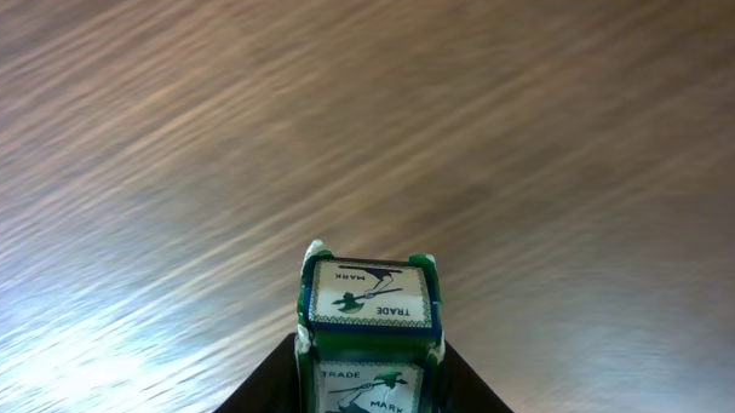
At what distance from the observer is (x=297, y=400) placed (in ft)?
0.267

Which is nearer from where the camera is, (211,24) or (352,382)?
(352,382)

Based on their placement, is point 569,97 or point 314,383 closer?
point 314,383

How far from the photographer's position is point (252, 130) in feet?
0.432

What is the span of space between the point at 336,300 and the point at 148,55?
0.113 m

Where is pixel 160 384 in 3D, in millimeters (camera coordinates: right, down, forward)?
(-70, 60, 130)

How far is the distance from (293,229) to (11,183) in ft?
0.326

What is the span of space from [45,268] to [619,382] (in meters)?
0.196

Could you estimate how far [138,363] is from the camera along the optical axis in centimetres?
13.1

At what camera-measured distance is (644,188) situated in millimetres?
129

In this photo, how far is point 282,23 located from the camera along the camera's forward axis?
0.132 meters

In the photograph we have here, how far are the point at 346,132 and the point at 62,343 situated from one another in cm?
12.0

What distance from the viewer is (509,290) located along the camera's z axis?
0.423ft

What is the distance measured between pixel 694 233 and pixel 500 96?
78 millimetres

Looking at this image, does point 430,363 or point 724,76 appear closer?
point 430,363

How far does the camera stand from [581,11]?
0.131 meters

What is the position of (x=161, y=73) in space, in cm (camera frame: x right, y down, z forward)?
(-7.0, -4.5, 13.3)

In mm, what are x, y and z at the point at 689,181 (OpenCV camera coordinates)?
(106, -8, 129)

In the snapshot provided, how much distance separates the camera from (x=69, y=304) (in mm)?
132

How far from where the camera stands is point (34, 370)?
13.1cm

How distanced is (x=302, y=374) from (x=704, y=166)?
14.2 centimetres
